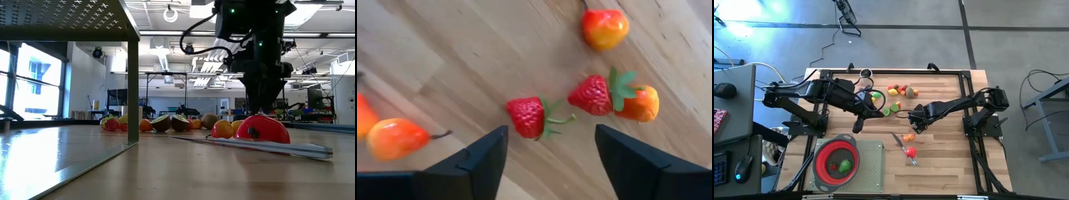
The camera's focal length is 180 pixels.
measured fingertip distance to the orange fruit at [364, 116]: 13.5 centimetres.
